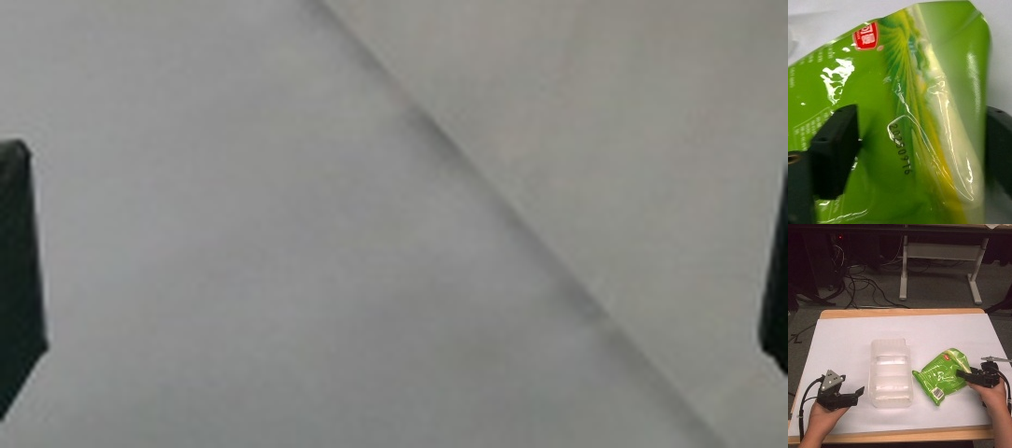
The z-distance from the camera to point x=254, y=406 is 16.8 centimetres.
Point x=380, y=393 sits 17.3 centimetres from the camera.
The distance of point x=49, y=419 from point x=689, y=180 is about 11.2 centimetres.
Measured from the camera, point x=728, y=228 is 14.3 centimetres away.
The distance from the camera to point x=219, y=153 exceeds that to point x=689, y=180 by 5.2 centimetres.
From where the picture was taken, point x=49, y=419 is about 16.1 centimetres away.
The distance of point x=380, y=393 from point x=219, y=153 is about 6.1 centimetres.
